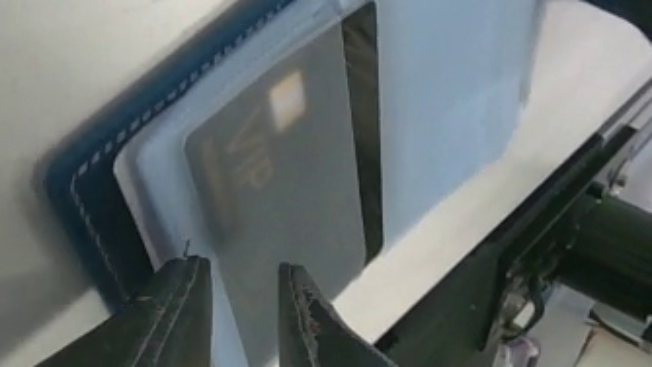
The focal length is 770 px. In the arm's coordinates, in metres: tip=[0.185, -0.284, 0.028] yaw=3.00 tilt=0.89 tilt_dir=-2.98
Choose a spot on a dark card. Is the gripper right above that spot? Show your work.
Dark card: at (287, 182)
Where the gripper would land: (198, 242)
Gap right in the picture ≈ 0.026 m
Gap up in the picture ≈ 0.002 m
Picture right, in the arm's axes = (cos(yaw), sin(yaw)) = (cos(3.00), sin(3.00)) = (-0.990, 0.141)
Picture up, in the arm's axes = (-sin(yaw), cos(yaw)) = (-0.141, -0.990)
Move = gap right × picture right + gap up × picture up = 0.026 × (-0.990, 0.141) + 0.002 × (-0.141, -0.990) = (-0.026, 0.002) m
Target = tip + move = (0.185, -0.284) + (-0.026, 0.002) = (0.159, -0.282) m
Length of the move = √((-0.026)² + 0.002²) = 0.026 m
Lined up (within 0.02 m)? 0.026 ≥ 0.02, so no
